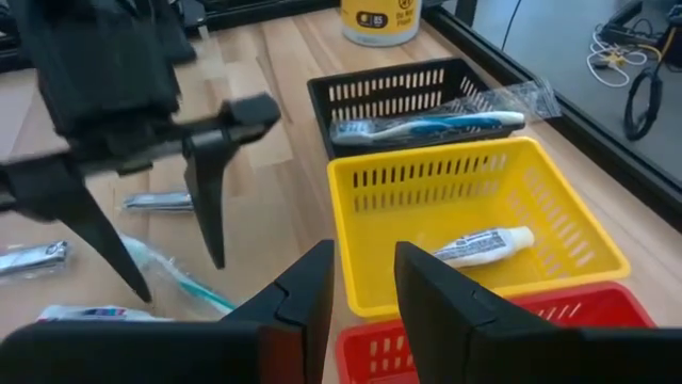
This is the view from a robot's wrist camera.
To grab the red basket at column 584, row 307, should the gripper move toward the left or right side of the image?
Answer:
right
If you stood in front of the camera looking at it, would the red basket at column 584, row 307 be on your left?
Answer:
yes
